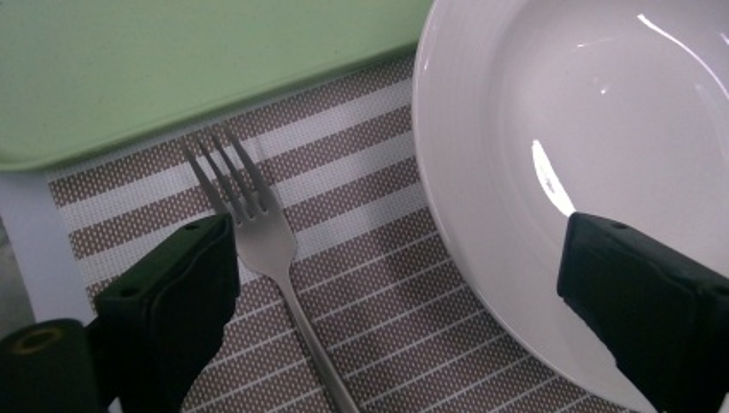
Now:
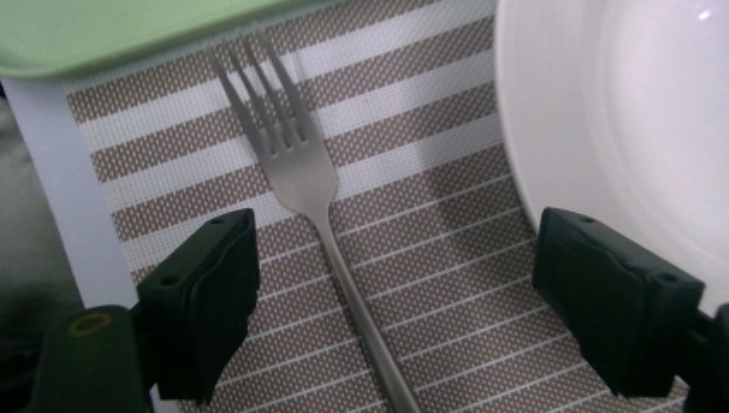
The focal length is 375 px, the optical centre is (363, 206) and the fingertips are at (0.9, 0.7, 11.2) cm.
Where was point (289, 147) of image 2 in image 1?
[252, 216]
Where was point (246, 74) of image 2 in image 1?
[213, 157]
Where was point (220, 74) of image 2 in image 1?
[190, 158]
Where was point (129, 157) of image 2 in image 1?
[106, 234]
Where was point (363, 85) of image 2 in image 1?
[315, 161]
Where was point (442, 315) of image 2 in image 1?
[397, 358]
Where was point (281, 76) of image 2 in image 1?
[243, 157]
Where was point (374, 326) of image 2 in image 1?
[336, 373]
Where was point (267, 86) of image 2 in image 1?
[231, 167]
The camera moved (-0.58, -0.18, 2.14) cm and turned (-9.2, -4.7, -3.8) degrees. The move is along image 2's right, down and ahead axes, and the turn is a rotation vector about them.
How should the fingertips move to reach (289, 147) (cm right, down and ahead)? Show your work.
Match in image 1: (252, 216)
Lens distortion: small
Without the rotation = (252, 216) rotated by (9.2, 4.7, 3.8) degrees = (285, 150)
Parallax in x = 285 - 289 = -4 px, too small to triangulate
Estimated depth ≈ 13.5 cm
Right of the camera = (x - centre x) · depth / focal length = (289 - 363) · 13.5 / 375 = -2.7 cm
Down from the camera = (y - centre y) · depth / focal length = (147 - 206) · 13.5 / 375 = -2.1 cm
From the fingertips = (right, down, depth) - fingertips = (-2.7, -2.1, 13.5) - (0.9, 0.7, 11.2) = (-3.6, -2.8, 2.3) cm
Between the fingers? no
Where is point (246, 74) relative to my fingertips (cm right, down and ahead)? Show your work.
Match in image 1: (213, 157)
Lens distortion: small, but the shift is too small to rely on once the turn is undone
Estimated depth ≈ 13.3 cm
Right of the camera = (x - centre x) · depth / focal length = (246 - 363) · 13.3 / 375 = -4.1 cm
Down from the camera = (y - centre y) · depth / focal length = (74 - 206) · 13.3 / 375 = -4.7 cm
From the fingertips = (right, down, depth) - fingertips = (-4.1, -4.7, 13.3) - (0.9, 0.7, 11.2) = (-5.0, -5.4, 2.1) cm
Between the fingers? no
